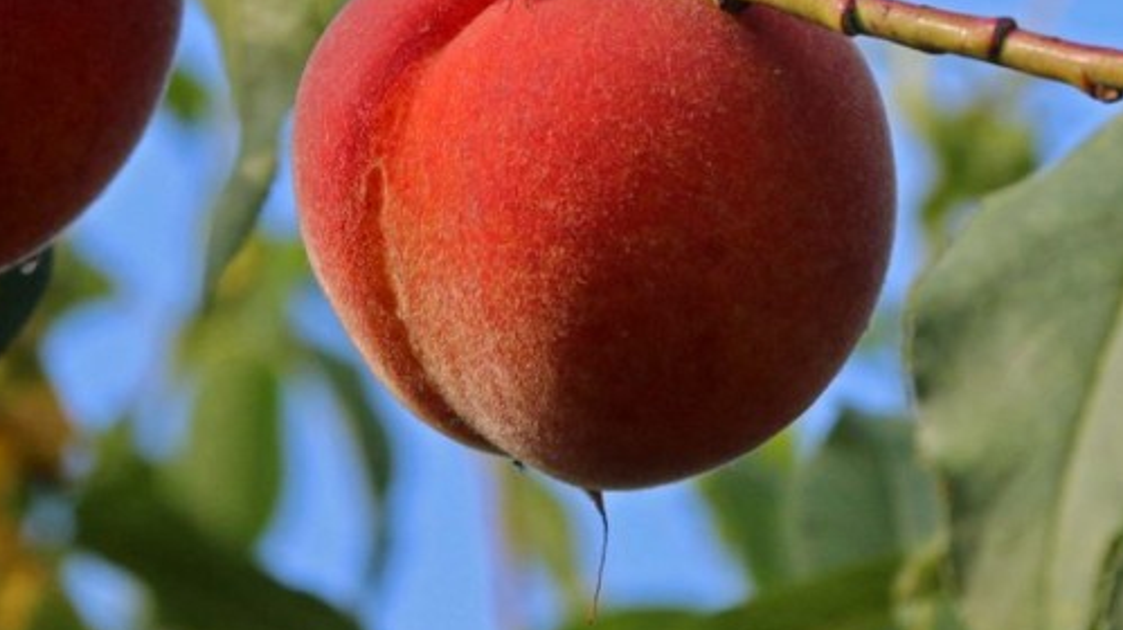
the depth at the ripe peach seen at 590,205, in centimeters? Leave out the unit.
56
